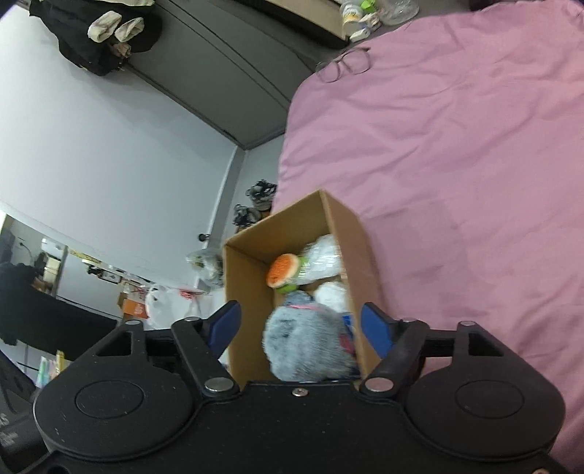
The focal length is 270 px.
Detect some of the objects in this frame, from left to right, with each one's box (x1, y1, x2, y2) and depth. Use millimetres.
- cardboard box: [117, 284, 148, 320]; 1450 mm
- orange cardboard box: [122, 299, 148, 319]; 1444 mm
- white plastic bag: [145, 284, 201, 330]; 1204 mm
- clear plastic wrap: [186, 248, 223, 288]; 1193 mm
- cardboard box: [223, 190, 385, 386]; 372 mm
- black shoe: [233, 204, 261, 228]; 1156 mm
- black shoe: [246, 179, 277, 211]; 1164 mm
- gray plush toy: [263, 302, 356, 381]; 230 mm
- orange round plush toy: [266, 253, 302, 293]; 340 mm
- clear plastic wrap: [294, 234, 342, 285]; 314 mm
- white plastic bag: [314, 281, 350, 314]; 302 mm
- eyeglasses: [316, 47, 372, 83]; 452 mm

